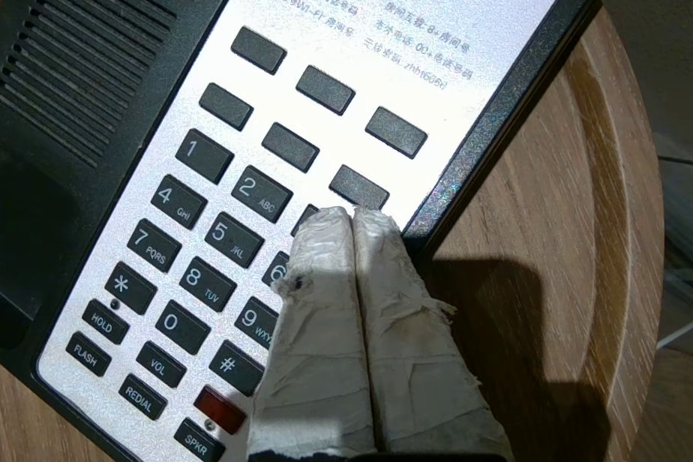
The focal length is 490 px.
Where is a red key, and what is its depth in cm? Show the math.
Position in the image: (224, 412)
Edges: (199, 394), (240, 425)
Span in the image = √((240 − 199)² + (425 − 394)²) = 51 px
True span ≈ 1.4 cm
Depth = focal length × true span / span in the image = 490 × 1.4 / 51 = 13.5 cm
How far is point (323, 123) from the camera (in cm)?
12.6
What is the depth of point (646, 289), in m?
0.151
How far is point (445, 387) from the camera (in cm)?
7.2
